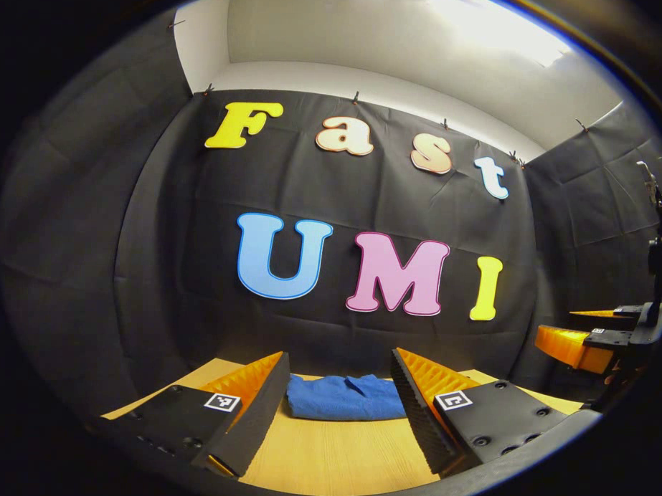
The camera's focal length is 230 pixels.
Estimate the camera's range to point (351, 244). [inches] Tell me briefly.
Roughly 28.7 inches from the viewpoint.
From where this photo was taken, how far away is point (263, 153)? [inches] Tell me briefly.
Its depth is about 30.4 inches.
How far are point (351, 244) and point (215, 154) from each other? [inches] Tell me briefly.
Straight line: 27.2 inches.
Estimate how far from the lens point (332, 122) is. [inches] Tell me briefly.
It's about 30.9 inches away.
Camera-to-point (323, 155) range? [inches] Tell me briefly.
The camera is 29.9 inches from point (323, 155).
Can you tell how far point (215, 154) is from the camera? [inches] Tell me briefly.
Maybe 30.9 inches.
Could you estimate how far point (291, 320) is from the camera? [inches] Tell me briefly.
The depth is 27.4 inches.
